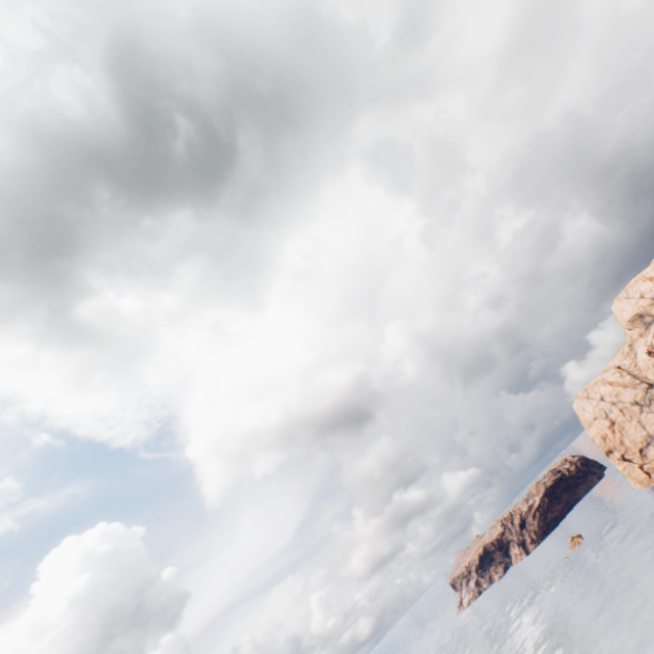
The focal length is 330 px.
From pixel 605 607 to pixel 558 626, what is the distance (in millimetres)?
15466

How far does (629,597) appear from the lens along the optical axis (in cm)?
6228

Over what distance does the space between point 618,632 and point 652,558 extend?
1852 centimetres

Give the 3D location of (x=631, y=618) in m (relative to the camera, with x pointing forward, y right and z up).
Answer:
(57.38, 53.34, -51.19)

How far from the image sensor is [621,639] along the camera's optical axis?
181 feet

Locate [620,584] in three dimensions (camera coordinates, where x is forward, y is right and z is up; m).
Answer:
(68.25, 61.32, -53.64)

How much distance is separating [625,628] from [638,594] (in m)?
8.32

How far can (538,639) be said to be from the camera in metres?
78.4

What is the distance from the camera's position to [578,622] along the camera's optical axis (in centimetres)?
6956

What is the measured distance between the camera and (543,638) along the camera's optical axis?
76.8m

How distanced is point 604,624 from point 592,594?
15.1m

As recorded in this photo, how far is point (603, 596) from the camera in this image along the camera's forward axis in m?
70.0

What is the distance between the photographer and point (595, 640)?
199ft

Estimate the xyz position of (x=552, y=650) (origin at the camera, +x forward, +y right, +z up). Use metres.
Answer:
(69.69, 48.02, -68.93)

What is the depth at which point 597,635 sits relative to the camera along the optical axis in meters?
61.4

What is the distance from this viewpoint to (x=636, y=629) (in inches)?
2135
